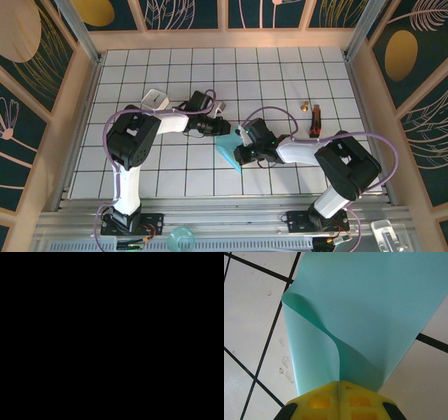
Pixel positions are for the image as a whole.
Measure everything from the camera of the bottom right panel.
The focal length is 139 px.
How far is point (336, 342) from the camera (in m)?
0.096
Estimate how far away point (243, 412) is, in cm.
14.5
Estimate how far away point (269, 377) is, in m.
0.127
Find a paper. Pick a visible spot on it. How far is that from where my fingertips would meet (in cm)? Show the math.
Where the fingertips would meet: at (338, 388), depth ≈ 9.3 cm
Paper: at (364, 304), depth ≈ 8.8 cm
Forward = object depth - fingertip depth = 8.8 - 9.3 = -0.5 cm
Right of the fingertips ≈ 1.6 cm
Down from the fingertips ≈ -5.5 cm
Distance = sqrt(forward^2 + right^2 + down^2) = sqrt((-0.5)^2 + 1.6^2 + (-5.5)^2) = 5.7 cm
